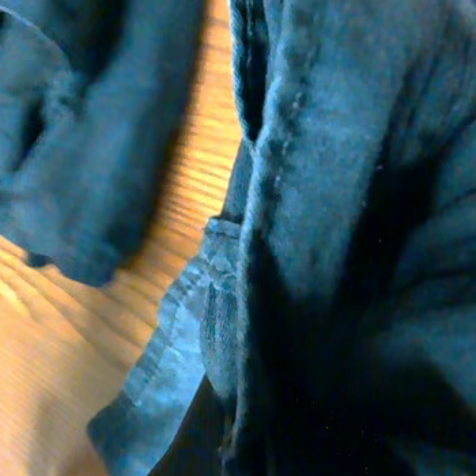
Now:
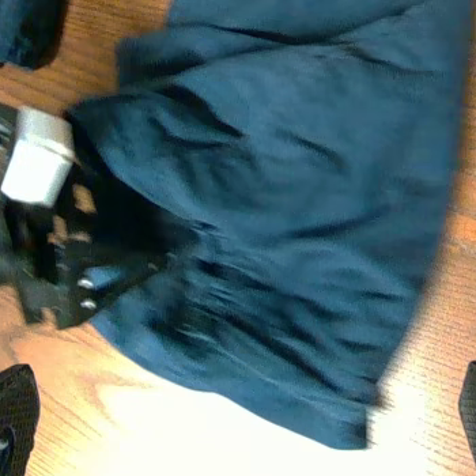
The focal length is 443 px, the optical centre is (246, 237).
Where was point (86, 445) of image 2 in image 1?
out of view
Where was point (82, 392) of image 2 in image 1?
out of view
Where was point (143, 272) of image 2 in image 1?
out of view
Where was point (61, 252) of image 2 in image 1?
out of view
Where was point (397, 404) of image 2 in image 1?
out of view
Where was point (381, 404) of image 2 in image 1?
out of view
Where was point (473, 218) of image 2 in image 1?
out of view
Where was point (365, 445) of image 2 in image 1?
out of view
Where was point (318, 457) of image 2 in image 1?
out of view
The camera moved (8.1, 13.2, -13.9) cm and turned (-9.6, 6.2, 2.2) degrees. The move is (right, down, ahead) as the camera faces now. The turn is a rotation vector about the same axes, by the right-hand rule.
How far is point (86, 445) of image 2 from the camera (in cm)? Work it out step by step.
Same point in image 1: out of view, so can't triangulate
Depth by eye ≈ 43.0 cm
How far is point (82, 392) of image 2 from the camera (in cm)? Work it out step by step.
Same point in image 1: out of view, so can't triangulate
Depth by eye ≈ 42.4 cm
